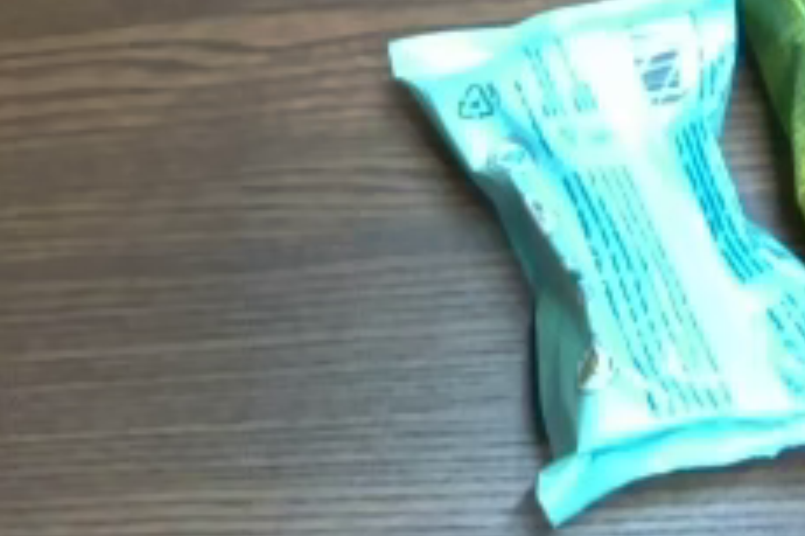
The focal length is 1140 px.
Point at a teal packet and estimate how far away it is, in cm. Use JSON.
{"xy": [712, 366], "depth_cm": 23.7}
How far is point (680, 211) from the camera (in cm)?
25.6
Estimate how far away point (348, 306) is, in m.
0.29
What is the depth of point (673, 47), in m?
0.28
